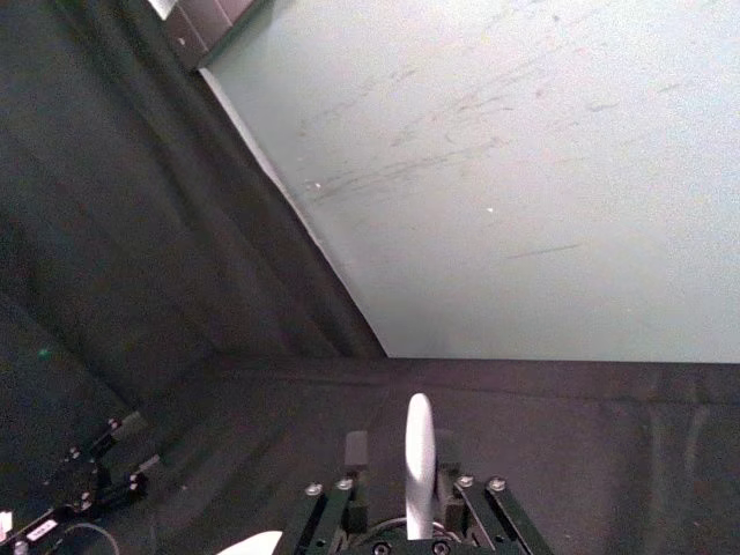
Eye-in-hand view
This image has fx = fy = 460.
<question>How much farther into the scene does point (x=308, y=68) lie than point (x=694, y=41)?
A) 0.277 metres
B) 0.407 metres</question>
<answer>A)</answer>
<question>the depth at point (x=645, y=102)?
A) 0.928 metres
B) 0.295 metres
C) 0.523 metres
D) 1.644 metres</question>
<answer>C)</answer>
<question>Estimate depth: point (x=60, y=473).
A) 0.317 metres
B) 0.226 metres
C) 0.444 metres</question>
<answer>C)</answer>
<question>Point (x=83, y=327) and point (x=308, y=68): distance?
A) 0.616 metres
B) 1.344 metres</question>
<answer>A)</answer>
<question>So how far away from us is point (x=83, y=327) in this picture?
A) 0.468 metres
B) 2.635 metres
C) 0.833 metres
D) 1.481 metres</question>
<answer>C)</answer>
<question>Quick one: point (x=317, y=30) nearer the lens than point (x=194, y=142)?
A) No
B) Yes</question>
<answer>B)</answer>
